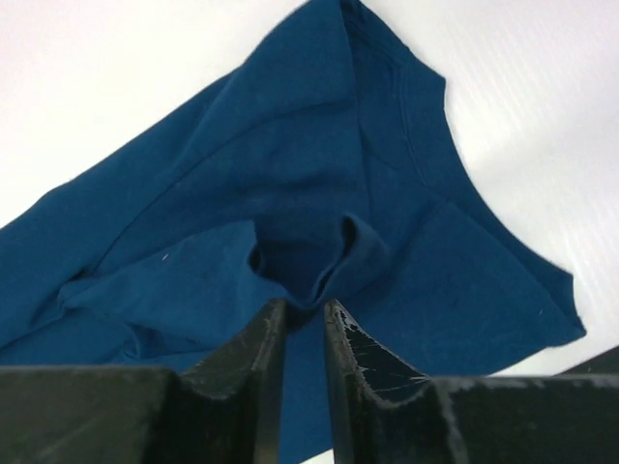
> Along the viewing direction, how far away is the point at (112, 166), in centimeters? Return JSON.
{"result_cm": 25.2}
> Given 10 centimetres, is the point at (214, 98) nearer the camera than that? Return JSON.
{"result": false}
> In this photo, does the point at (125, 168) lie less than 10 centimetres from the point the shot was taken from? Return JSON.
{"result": false}
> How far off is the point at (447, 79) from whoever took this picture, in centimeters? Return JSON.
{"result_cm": 23.9}
